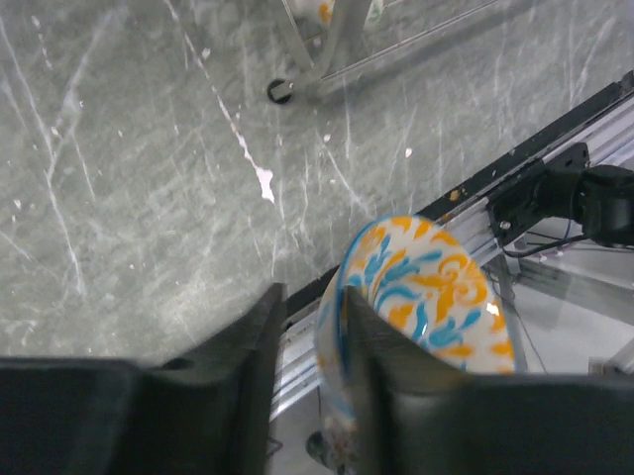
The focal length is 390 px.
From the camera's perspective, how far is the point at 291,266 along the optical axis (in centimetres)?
42.9

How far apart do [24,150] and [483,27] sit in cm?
50.3

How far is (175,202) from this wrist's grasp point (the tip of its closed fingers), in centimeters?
26.2

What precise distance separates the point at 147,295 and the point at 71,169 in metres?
0.131

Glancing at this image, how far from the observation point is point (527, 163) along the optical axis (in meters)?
0.541

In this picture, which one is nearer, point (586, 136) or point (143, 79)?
point (143, 79)

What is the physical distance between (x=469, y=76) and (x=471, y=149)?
89 millimetres

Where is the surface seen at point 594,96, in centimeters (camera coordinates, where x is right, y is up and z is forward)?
(41.4, 21.3, 56.9)

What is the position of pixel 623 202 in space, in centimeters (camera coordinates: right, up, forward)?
(33.7, 4.1, 41.9)

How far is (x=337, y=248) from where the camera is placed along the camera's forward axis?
44.7cm

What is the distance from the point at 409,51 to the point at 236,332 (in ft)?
1.410

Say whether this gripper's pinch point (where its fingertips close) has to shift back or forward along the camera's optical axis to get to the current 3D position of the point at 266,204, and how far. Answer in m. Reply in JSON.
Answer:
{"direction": "forward", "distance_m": 0.254}

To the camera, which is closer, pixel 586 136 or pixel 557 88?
pixel 557 88

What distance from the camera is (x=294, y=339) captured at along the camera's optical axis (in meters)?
0.448

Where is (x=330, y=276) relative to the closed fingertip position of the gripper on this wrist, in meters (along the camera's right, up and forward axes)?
(0.016, -0.024, 0.306)

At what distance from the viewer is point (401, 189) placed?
465 mm

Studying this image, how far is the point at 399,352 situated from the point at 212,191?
1.075ft

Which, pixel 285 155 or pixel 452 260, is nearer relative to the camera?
pixel 452 260

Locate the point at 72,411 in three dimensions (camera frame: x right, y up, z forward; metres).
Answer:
(-0.020, -0.014, 0.032)

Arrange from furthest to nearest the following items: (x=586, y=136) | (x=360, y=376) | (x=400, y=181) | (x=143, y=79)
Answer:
(x=586, y=136) → (x=400, y=181) → (x=143, y=79) → (x=360, y=376)

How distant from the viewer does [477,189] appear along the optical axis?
0.517m

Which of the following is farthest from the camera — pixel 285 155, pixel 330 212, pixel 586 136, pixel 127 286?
pixel 586 136

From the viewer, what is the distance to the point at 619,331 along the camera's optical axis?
1.028m

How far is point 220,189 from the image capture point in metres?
0.381

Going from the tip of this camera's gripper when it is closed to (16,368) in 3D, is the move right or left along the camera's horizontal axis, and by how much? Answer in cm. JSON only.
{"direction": "left", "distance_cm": 2.8}

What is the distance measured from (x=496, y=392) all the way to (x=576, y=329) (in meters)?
1.330

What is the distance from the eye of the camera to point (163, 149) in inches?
13.95
